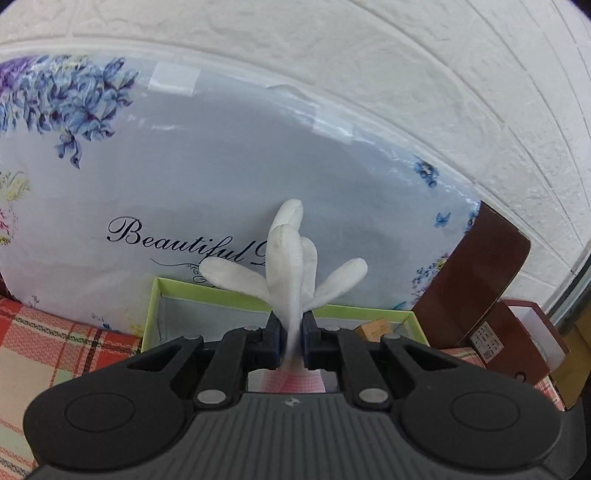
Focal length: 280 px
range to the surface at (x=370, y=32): 146mm
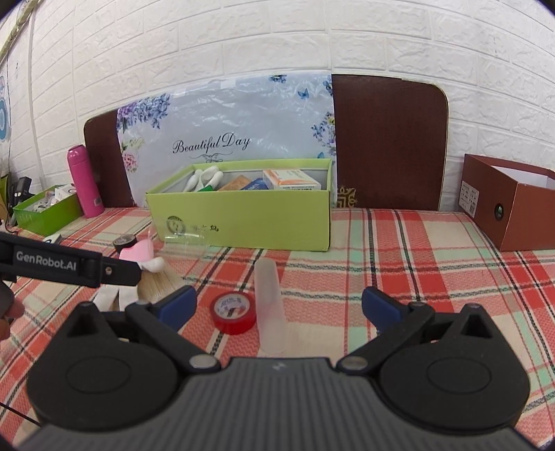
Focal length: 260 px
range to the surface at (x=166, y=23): 392mm
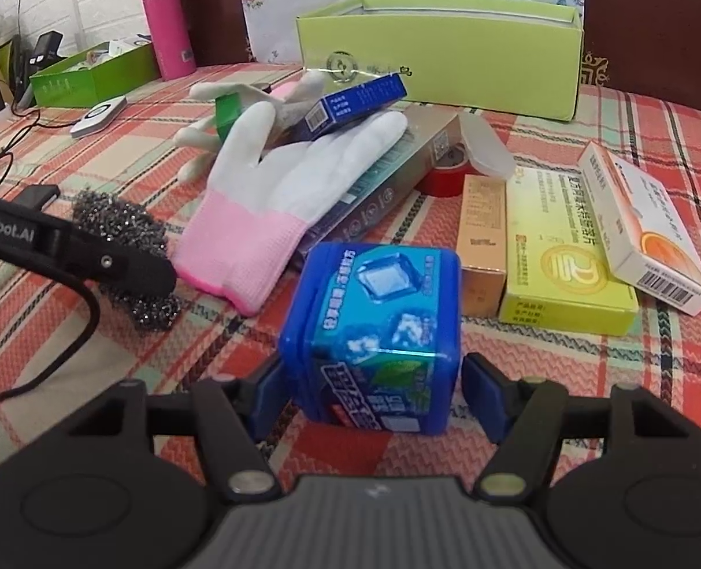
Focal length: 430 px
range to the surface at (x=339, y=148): 244mm
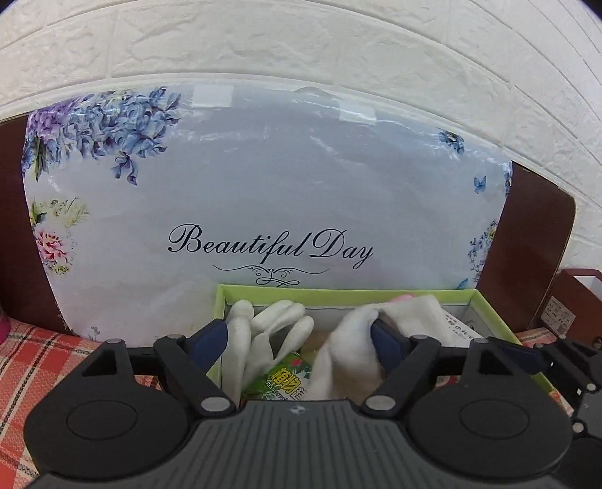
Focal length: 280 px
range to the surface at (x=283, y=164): 199mm
